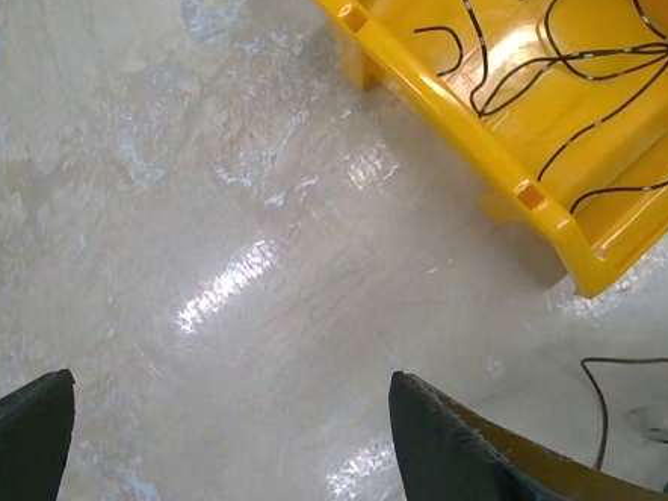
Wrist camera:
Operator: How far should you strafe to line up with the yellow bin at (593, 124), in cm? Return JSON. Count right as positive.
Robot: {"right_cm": 16.1}
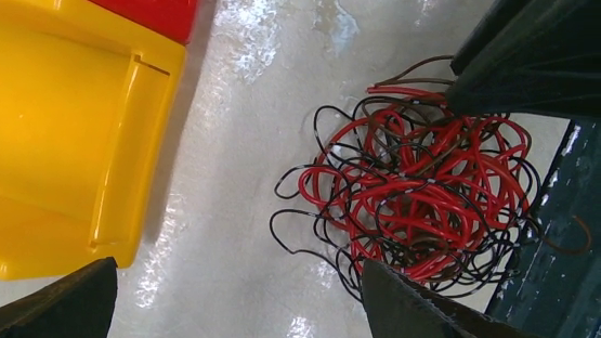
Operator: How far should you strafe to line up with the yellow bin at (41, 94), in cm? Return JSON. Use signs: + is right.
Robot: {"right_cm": -11.7}
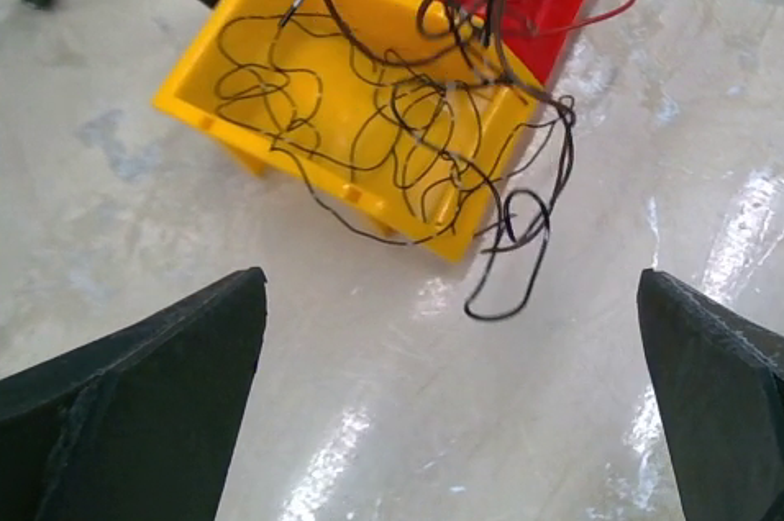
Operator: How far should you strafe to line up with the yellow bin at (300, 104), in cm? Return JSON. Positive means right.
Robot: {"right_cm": -10.9}
